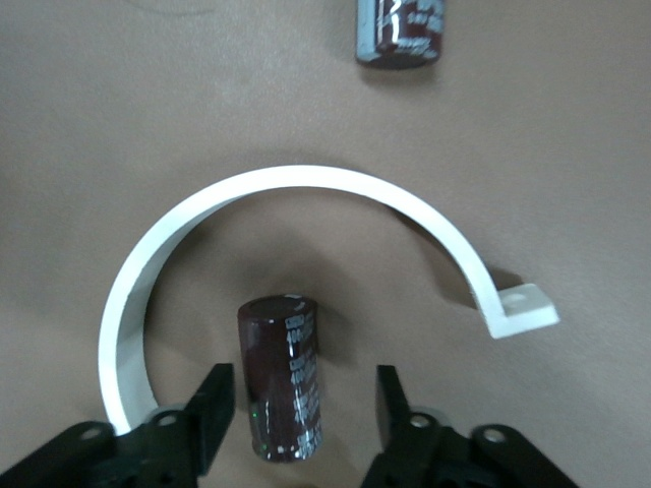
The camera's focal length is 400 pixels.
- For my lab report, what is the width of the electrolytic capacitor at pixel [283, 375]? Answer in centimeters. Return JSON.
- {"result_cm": 2.9}
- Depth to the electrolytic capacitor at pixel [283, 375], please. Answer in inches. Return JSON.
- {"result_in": 5.9}
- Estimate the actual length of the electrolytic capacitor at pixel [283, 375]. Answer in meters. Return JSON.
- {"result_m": 0.066}
